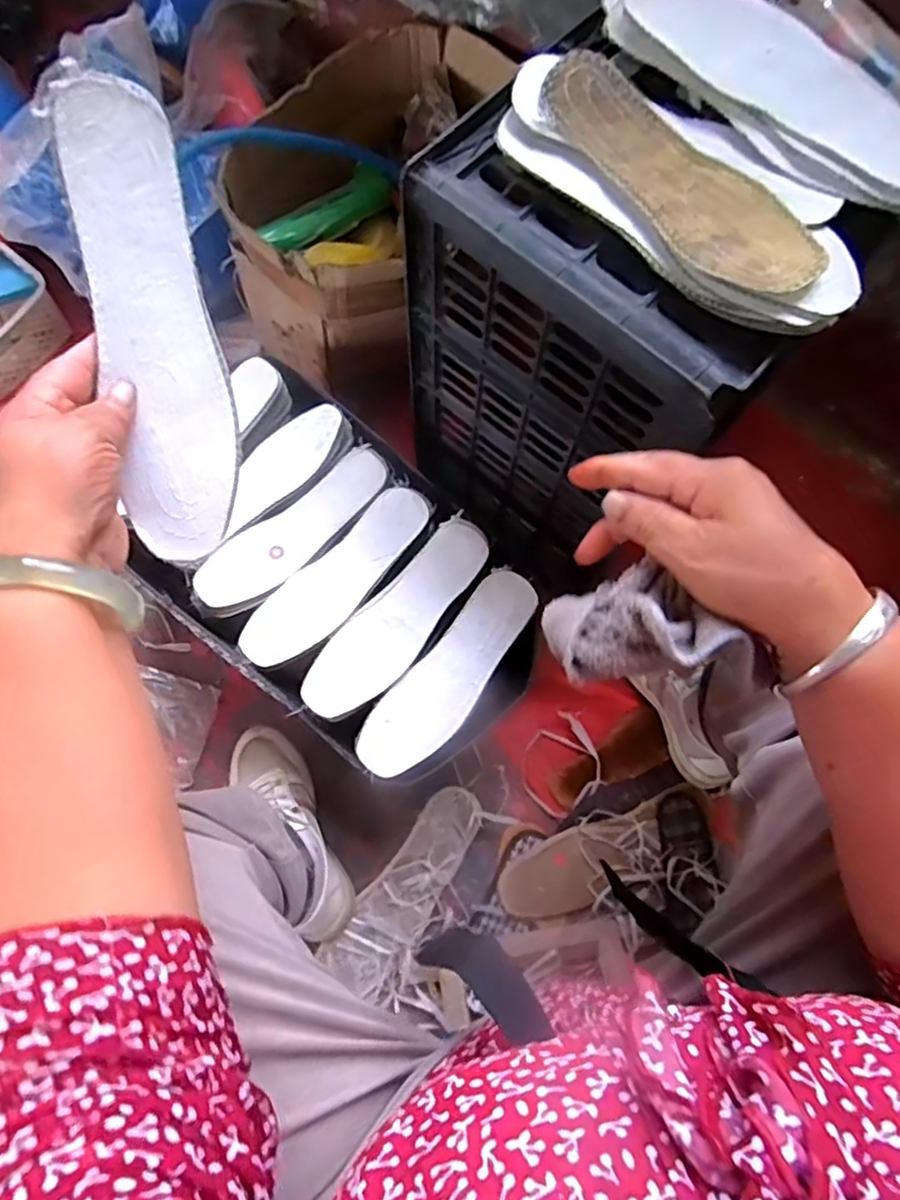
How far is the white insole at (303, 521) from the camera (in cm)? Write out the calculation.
Edges: (202, 605), (381, 458)
Actual span ≈ 24.0 cm
Span in the image = √((381 - 202)² + (605 - 458)²) = 232 px
Focal length ≈ 640 px
Distance from the camera = focal length · actual span / span in the image = 640 · 24.0 / 232 = 66.2 cm
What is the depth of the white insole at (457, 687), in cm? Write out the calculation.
Edges: (533, 587), (372, 775)
Actual span ≈ 24.1 cm
Span in the image = √((533 - 372)² + (775 - 587)²) = 248 px
Distance from the camera = focal length · actual span / span in the image = 640 · 24.1 / 248 = 62.2 cm
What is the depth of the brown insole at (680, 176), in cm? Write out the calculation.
Edges: (558, 60), (793, 295)
Actual span ≈ 21.3 cm
Span in the image = √((793 - 558)² + (295 - 60)²) = 332 px
Distance from the camera = focal length · actual span / span in the image = 640 · 21.3 / 332 = 41.1 cm
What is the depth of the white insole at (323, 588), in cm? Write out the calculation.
Edges: (252, 661), (426, 500)
Actual span ≈ 24.2 cm
Span in the image = √((426 - 252)² + (661 - 500)²) = 237 px
Distance from the camera = focal length · actual span / span in the image = 640 · 24.2 / 237 = 65.4 cm
